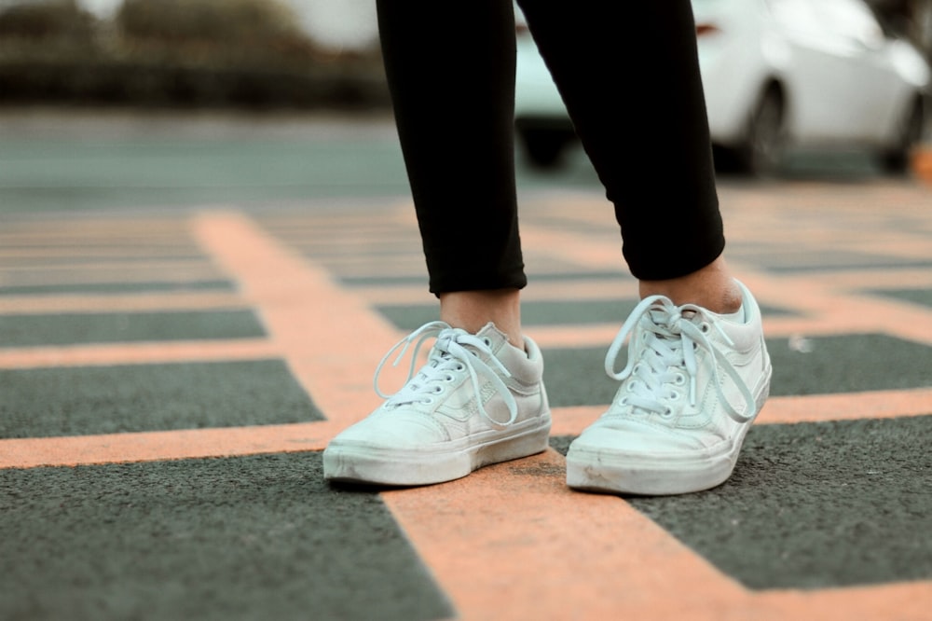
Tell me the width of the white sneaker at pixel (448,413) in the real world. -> 0.11m
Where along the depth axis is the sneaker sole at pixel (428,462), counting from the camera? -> 1.35m
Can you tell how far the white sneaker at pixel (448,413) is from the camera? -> 1.39m
